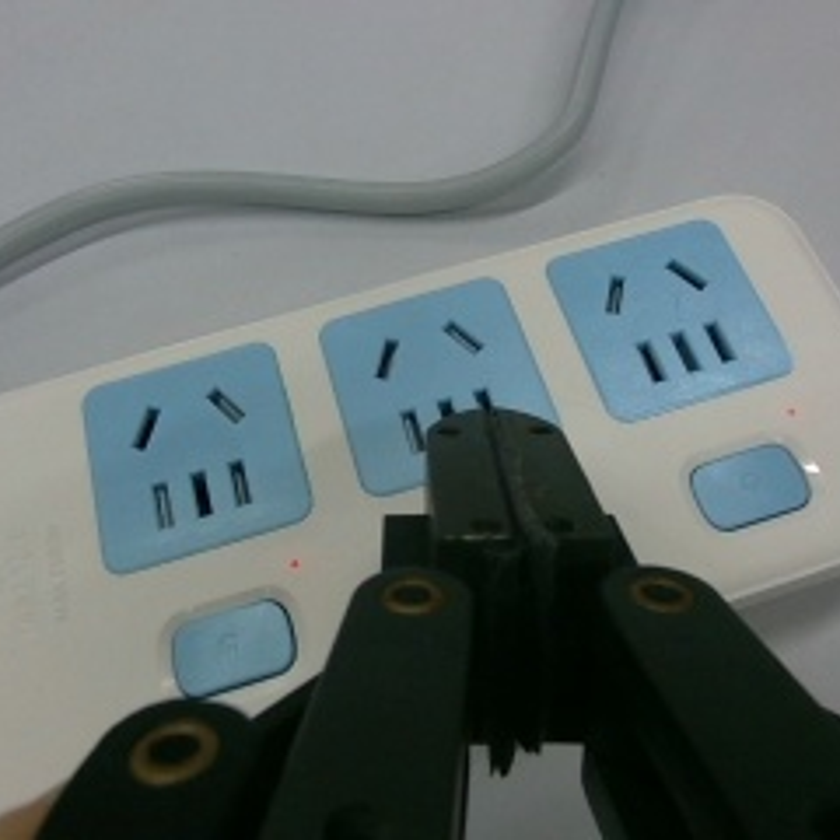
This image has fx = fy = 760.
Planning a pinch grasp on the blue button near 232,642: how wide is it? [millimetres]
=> About 11 millimetres
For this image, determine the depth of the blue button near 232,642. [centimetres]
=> About 11.4 centimetres
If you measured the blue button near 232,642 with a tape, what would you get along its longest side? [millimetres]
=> About 19 millimetres
